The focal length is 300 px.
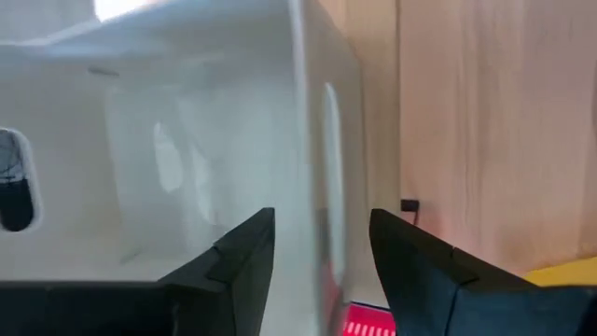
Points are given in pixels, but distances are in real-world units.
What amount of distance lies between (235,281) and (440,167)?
0.247 metres

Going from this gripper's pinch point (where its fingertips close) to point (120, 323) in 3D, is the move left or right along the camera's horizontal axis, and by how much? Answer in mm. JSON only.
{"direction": "left", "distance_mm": 31}

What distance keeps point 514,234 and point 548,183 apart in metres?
0.049

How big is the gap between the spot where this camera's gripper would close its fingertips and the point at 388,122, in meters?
0.059

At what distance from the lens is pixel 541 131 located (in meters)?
0.231

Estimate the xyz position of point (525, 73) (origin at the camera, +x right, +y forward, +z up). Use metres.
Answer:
(0.172, 0.229, 0.074)

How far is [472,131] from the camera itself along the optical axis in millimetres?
250

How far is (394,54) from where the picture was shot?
13.4 centimetres

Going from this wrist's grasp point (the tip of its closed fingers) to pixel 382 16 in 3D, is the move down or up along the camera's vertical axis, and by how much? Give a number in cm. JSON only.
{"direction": "up", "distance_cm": 8.7}

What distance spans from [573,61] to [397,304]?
24.4cm

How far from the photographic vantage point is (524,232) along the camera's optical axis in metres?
0.246

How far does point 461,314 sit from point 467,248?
24.2 centimetres

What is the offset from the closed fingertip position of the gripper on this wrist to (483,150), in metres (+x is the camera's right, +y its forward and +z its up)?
(0.142, 0.140, 0.035)

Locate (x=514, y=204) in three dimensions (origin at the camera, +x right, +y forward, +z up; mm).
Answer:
(176, 246, -28)

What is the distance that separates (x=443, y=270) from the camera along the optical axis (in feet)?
0.211

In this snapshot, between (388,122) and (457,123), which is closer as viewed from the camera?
(388,122)

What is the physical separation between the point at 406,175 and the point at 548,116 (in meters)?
0.114

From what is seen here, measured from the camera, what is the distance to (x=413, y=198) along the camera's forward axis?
279 millimetres

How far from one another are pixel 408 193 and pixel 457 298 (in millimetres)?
230

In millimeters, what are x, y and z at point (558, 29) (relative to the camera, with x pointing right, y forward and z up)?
(187, 217, 102)

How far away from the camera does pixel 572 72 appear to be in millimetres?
218

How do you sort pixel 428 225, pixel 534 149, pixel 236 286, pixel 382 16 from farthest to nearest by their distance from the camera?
pixel 428 225 → pixel 534 149 → pixel 382 16 → pixel 236 286

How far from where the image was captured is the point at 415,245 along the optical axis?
0.076 metres

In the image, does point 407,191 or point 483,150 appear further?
point 407,191

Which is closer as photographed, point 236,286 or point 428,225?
point 236,286

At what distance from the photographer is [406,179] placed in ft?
0.913

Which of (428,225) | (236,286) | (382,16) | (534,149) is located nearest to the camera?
(236,286)
